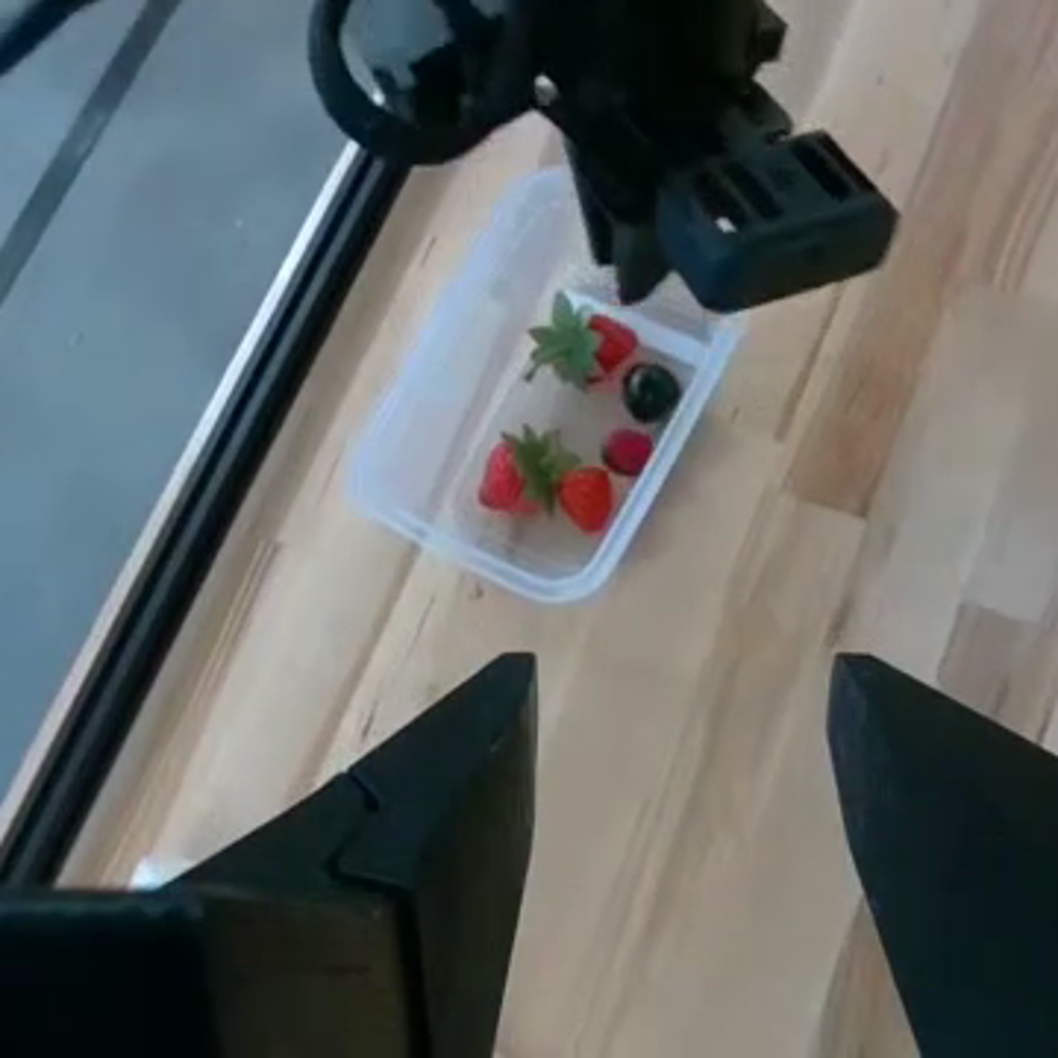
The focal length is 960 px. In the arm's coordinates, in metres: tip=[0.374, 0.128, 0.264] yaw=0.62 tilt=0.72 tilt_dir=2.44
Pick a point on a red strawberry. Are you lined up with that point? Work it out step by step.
Red strawberry: at (630, 445)
Going straight down, the gripper lands at: (800, 821)
Gap right in the picture ~ -0.062 m
Gap up in the picture ~ 0.159 m
Picture right, in the arm's axes = (cos(yaw), sin(yaw)) = (cos(0.62), sin(0.62)) = (0.814, 0.581)
Picture up, in the arm's axes = (-sin(yaw), cos(yaw)) = (-0.581, 0.814)
Move = gap right * picture right + gap up * picture up = -0.062 * (0.814, 0.581) + 0.159 * (-0.581, 0.814) = (-0.143, 0.093) m
New position = tip + move = (0.374, 0.128) + (-0.143, 0.093) = (0.231, 0.221) m
Distance to move = sqrt((-0.143)**2 + 0.093**2) = 0.171 m
Lined up (within 0.02 m)? 0.171 >= 0.02, so no
